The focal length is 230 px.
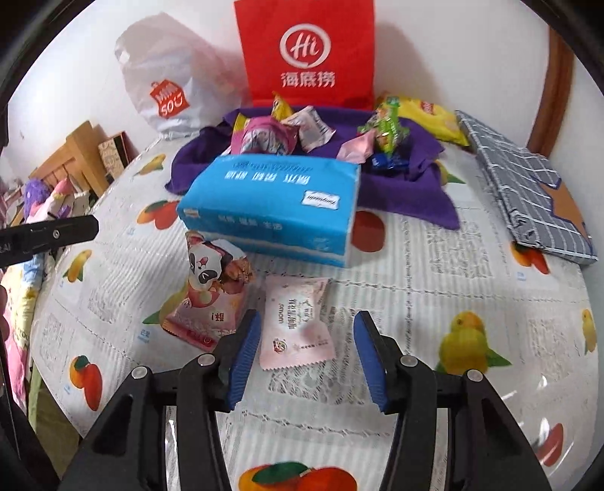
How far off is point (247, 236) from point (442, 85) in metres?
0.515

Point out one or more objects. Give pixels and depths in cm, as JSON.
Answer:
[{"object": "pink panda-printed snack pouch", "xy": [211, 291], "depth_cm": 14.4}, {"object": "fruit-printed plastic tablecloth", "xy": [472, 264], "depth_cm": 19.3}]

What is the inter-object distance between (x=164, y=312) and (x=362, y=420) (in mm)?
188

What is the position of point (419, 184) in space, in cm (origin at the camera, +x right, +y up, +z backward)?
(11.5, 7.4, -21.0)

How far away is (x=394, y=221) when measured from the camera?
23.0 centimetres

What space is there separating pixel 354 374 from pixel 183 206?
196 millimetres

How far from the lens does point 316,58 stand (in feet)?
0.902

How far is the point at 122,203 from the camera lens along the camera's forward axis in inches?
11.72

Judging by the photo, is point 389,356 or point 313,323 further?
point 313,323

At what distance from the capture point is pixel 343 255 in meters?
0.181

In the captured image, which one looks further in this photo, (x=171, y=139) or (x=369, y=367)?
(x=171, y=139)

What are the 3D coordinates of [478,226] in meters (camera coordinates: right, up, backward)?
(0.203, 0.036, -0.219)

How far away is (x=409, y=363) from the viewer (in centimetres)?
6.9

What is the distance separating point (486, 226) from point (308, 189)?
0.221m

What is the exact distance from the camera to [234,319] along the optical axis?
0.153 meters

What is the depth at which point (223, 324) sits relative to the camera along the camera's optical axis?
147 mm

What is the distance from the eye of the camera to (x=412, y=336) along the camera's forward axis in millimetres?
162

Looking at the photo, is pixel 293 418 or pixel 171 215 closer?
pixel 293 418
